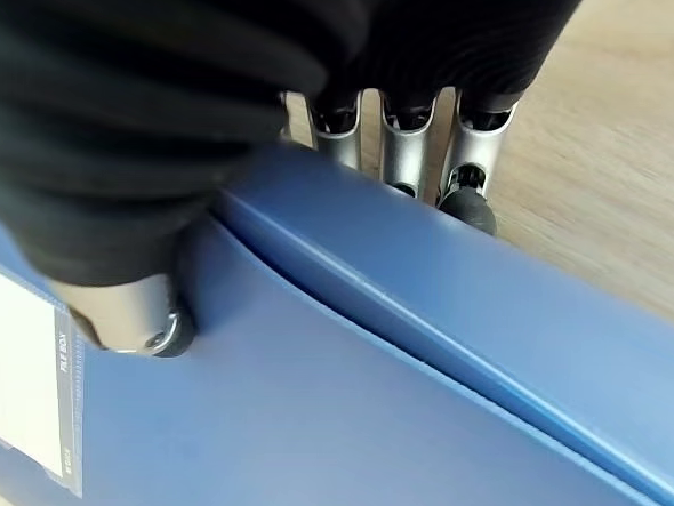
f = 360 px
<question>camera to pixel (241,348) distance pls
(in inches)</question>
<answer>It's 3.6in away.</answer>
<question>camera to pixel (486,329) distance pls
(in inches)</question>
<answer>It's 3.3in away.</answer>
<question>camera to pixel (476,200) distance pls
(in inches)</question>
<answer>It's 5.2in away.</answer>
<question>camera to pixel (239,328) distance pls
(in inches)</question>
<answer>It's 3.5in away.</answer>
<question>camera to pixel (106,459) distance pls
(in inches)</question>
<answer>It's 5.3in away.</answer>
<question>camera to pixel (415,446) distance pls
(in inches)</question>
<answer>It's 3.2in away.</answer>
